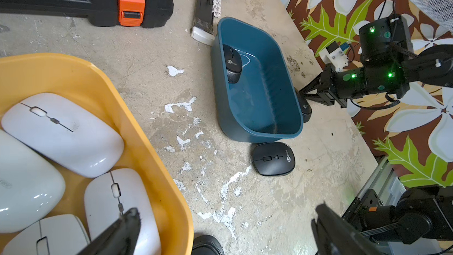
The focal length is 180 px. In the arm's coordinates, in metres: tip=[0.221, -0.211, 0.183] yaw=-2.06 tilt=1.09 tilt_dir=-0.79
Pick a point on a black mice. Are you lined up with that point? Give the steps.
Black mice: pixel (273, 155)
Where the gripper would land if it went straight down: (166, 225)
Error right in the picture ≈ 0.171 m
Error up in the picture ≈ 0.105 m
Picture right, in the arm's axes = (cos(yaw), sin(yaw)) = (cos(-2.06), sin(-2.06)) = (-0.470, -0.883)
Picture up, in the arm's axes = (-sin(yaw), cos(yaw)) = (0.883, -0.470)
Move = error right × picture right + error up × picture up = 0.171 × (-0.470, -0.883) + 0.105 × (0.883, -0.470) = (0.012, -0.200) m
Goal = tip + move = (0.221, -0.211) + (0.012, -0.200) = (0.233, -0.411) m
Length of the move = √(0.012² + (-0.200)²) = 0.200 m
Lined up (within 0.02 m)? 0.200 ≥ 0.02, so no
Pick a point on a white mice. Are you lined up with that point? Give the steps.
White mice: pixel (46, 121)
Where the gripper would land if it went straight down: (166, 225)
Error right in the picture ≈ -0.140 m
Error up in the picture ≈ 0.086 m
Picture right, in the arm's axes = (cos(yaw), sin(yaw)) = (cos(-2.06), sin(-2.06)) = (-0.470, -0.883)
Picture up, in the arm's axes = (-sin(yaw), cos(yaw)) = (0.883, -0.470)
Move = error right × picture right + error up × picture up = -0.140 × (-0.470, -0.883) + 0.086 × (0.883, -0.470) = (0.142, 0.083) m
Goal = tip + move = (0.221, -0.211) + (0.142, 0.083) = (0.363, -0.128) m
Length of the move = √(0.142² + 0.083²) = 0.164 m
Lined up (within 0.02 m)? 0.164 ≥ 0.02, so no
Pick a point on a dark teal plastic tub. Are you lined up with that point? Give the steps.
Dark teal plastic tub: pixel (258, 110)
Where the gripper would land if it went straight down: (166, 225)
Error right in the picture ≈ 0.166 m
Error up in the picture ≈ 0.206 m
Picture right, in the arm's axes = (cos(yaw), sin(yaw)) = (cos(-2.06), sin(-2.06)) = (-0.470, -0.883)
Picture up, in the arm's axes = (-sin(yaw), cos(yaw)) = (0.883, -0.470)
Move = error right × picture right + error up × picture up = 0.166 × (-0.470, -0.883) + 0.206 × (0.883, -0.470) = (0.104, -0.243) m
Goal = tip + move = (0.221, -0.211) + (0.104, -0.243) = (0.325, -0.454) m
Length of the move = √(0.104² + (-0.243)²) = 0.264 m
Lined up (within 0.02 m)? 0.264 ≥ 0.02, so no
